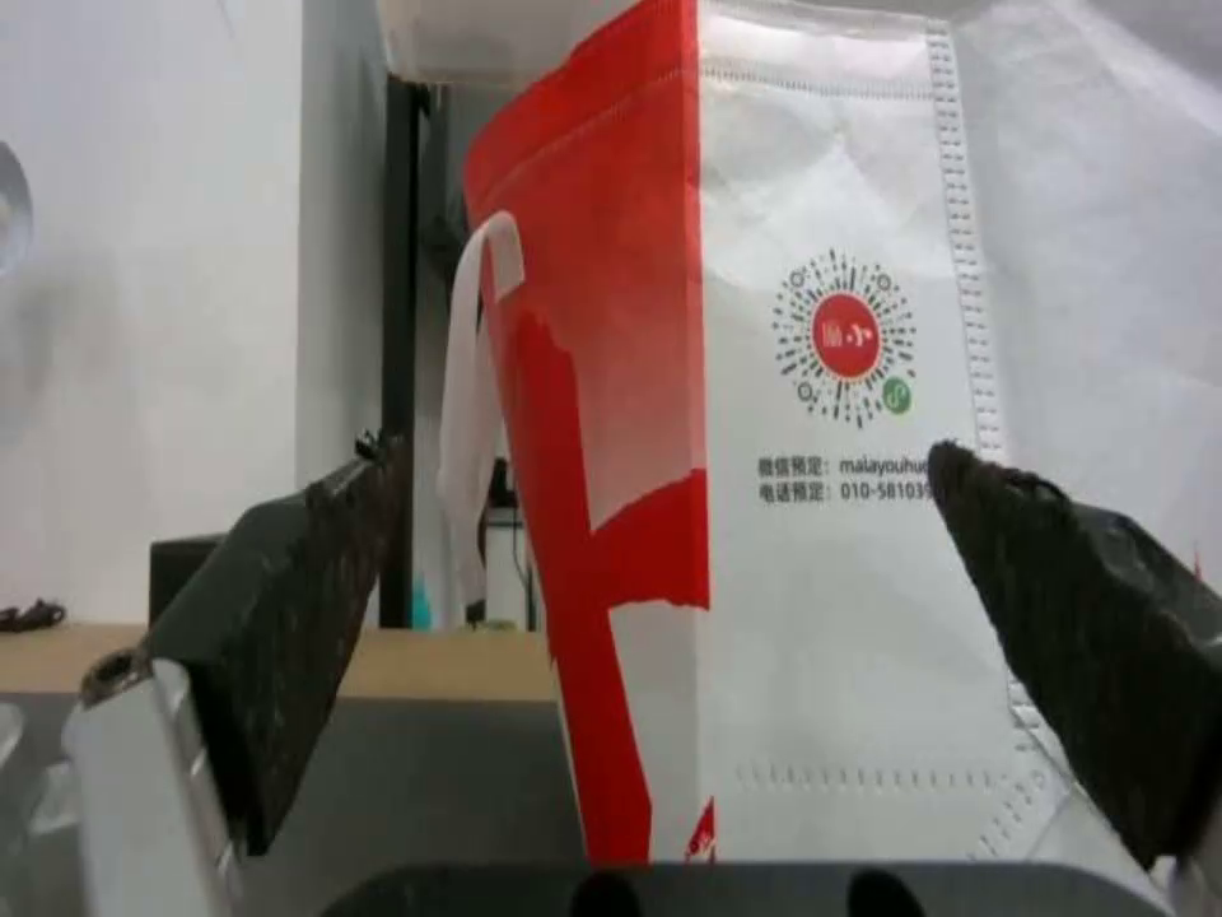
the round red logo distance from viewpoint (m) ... 0.204
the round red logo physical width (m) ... 0.022
